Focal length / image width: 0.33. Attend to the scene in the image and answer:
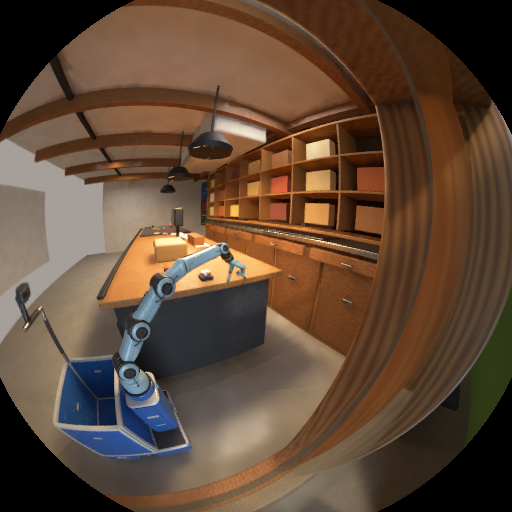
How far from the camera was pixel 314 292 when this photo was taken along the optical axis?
1940 millimetres

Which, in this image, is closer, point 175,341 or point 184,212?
point 175,341

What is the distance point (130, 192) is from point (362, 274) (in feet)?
27.615

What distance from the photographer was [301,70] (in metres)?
1.026

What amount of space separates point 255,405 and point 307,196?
2.517 metres

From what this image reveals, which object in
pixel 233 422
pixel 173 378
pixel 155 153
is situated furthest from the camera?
pixel 155 153

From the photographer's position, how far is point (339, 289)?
1.647 m

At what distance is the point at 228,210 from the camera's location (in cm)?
387.3

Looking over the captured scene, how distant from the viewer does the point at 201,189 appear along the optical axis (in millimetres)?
7627

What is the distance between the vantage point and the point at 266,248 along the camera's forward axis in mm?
2630

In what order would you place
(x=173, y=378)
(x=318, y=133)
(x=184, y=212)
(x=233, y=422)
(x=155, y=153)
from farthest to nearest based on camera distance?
(x=184, y=212), (x=155, y=153), (x=318, y=133), (x=173, y=378), (x=233, y=422)

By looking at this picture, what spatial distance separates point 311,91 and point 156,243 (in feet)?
8.867

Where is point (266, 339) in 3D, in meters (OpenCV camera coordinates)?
(0.135, 1.073, 2.014)

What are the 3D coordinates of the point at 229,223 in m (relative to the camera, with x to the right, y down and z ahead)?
(-0.615, -0.755, 3.886)

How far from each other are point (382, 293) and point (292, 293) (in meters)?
2.164

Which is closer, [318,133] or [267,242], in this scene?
[318,133]

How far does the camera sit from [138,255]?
187.4cm

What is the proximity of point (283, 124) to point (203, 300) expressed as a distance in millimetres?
2955

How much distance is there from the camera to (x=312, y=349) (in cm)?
180.3

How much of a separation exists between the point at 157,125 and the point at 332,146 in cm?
300.1

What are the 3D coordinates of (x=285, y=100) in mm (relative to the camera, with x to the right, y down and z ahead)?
(422, -2224, 1700)

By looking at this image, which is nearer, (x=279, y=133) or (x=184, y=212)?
(x=279, y=133)

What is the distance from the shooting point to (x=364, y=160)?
1.363 metres
